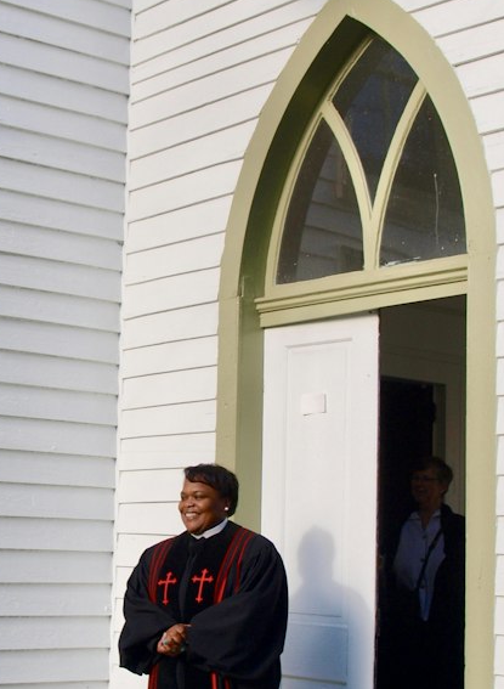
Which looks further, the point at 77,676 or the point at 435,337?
the point at 435,337

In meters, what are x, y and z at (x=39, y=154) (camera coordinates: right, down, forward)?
(-1.05, -0.93, 6.66)

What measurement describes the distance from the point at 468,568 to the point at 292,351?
1507 mm

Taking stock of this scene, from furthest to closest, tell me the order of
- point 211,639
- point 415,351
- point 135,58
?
point 415,351, point 135,58, point 211,639

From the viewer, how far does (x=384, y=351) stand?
8752 mm

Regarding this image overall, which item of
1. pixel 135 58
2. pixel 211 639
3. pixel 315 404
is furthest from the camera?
pixel 135 58

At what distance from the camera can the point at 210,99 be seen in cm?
653

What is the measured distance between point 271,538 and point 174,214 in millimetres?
1680

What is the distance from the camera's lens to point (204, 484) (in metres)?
5.19

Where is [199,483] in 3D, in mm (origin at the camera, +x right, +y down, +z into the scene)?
(-201, 533, 5197)

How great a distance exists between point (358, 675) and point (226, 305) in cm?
176

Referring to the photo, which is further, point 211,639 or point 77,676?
point 77,676

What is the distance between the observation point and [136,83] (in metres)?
7.04

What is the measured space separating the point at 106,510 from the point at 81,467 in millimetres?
258

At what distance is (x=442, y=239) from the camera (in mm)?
5455

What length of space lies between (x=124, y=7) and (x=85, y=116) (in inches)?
26.3

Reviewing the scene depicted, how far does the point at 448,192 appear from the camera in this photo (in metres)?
5.45

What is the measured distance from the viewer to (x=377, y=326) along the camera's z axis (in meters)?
5.73

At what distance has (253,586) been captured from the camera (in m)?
4.97

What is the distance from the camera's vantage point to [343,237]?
19.5 feet

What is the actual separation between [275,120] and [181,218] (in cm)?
77

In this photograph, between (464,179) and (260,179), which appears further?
(260,179)

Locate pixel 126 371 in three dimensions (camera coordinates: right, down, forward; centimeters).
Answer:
(-63, 13, 678)
